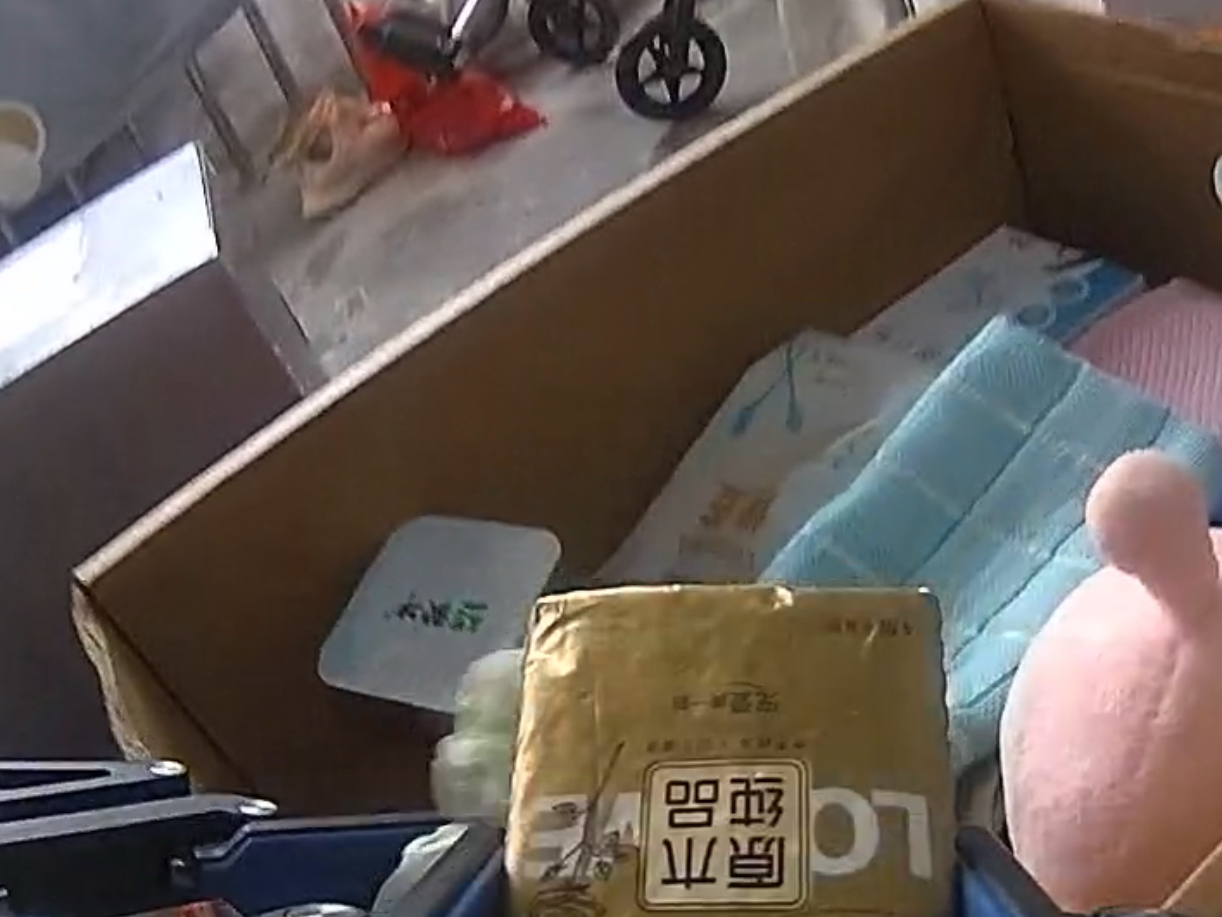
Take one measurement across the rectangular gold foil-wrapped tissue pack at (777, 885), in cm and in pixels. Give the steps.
Actual size ≈ 4.3 cm
Edge pixels: (510, 878), (953, 891)
Size in the image = sqrt((953 - 510)^2 + (891 - 878)^2) = 443 px
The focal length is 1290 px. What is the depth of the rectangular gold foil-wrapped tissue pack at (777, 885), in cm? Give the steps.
Depth = focal length * actual size / size in the image = 1290 * 4.3 / 443 = 12.5 cm
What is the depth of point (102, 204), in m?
1.269
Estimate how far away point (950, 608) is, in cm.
33.9
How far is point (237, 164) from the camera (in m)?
2.245
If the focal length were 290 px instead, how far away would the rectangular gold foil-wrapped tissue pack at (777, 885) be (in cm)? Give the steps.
Depth = focal length * actual size / size in the image = 290 * 4.3 / 443 = 2.8 cm
